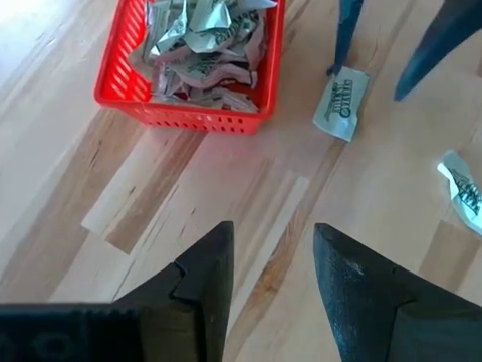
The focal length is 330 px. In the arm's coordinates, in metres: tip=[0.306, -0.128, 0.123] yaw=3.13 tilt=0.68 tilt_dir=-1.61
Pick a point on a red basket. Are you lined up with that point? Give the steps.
Red basket: at (122, 92)
Going straight down, the gripper lands at: (259, 268)
Offset right in the picture ~ -0.095 m
Offset up in the picture ~ 0.115 m
Picture right, in the arm's axes = (cos(yaw), sin(yaw)) = (cos(3.13), sin(3.13)) = (-1.000, 0.012)
Picture up, in the arm's axes = (-sin(yaw), cos(yaw)) = (-0.012, -1.000)
Move = offset right * picture right + offset up * picture up = -0.095 * (-1.000, 0.012) + 0.115 * (-0.012, -1.000) = (0.094, -0.116) m
New position = tip + move = (0.306, -0.128) + (0.094, -0.116) = (0.400, -0.244) m
Distance to move = sqrt(0.094**2 + (-0.116)**2) = 0.149 m
Lined up (within 0.02 m)? 0.149 >= 0.02, so no
